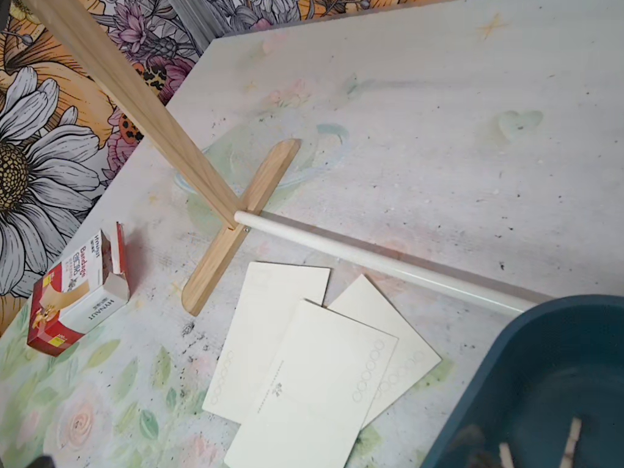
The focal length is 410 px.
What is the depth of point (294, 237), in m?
0.422
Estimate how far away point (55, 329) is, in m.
0.509
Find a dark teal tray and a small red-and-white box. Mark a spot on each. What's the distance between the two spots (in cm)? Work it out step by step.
Dark teal tray: at (591, 370), depth ≈ 23.9 cm
Small red-and-white box: at (82, 291), depth ≈ 50.7 cm
Difference across the image ≈ 41.3 cm
Depth difference = 50.7 - 23.9 = 26.8 cm
Straight-line distance = √(difference across the image² + depth difference²) = √(41.3² + 26.8²) = 49.2 cm
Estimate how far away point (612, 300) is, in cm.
20.3
